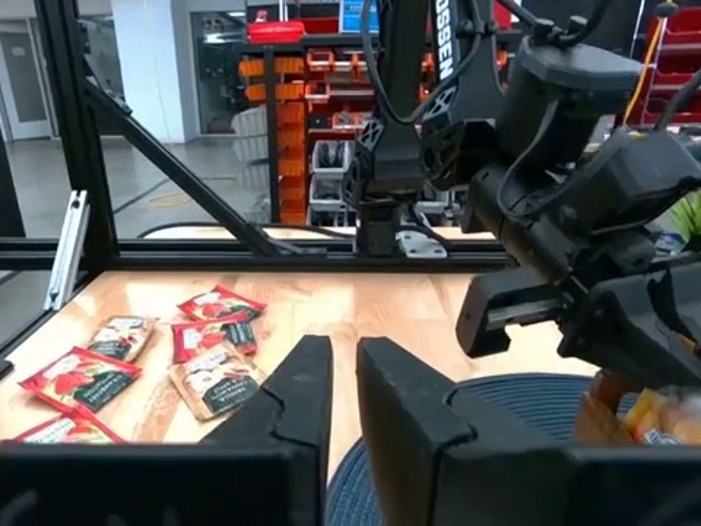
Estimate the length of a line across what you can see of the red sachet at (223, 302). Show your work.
Actual span: about 7.5 cm
Opposite edges: (186, 302), (256, 302)
Span in pixels = 256 - 186 = 70 px
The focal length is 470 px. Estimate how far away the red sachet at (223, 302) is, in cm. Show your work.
Depth = focal length * actual span / span in pixels = 470 * 7.5 / 70 = 50.4 cm
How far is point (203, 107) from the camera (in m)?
4.777
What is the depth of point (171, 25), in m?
4.554
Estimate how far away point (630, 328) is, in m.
0.249
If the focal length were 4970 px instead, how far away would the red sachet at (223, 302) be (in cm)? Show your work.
Depth = focal length * actual span / span in pixels = 4970 * 7.5 / 70 = 532.5 cm
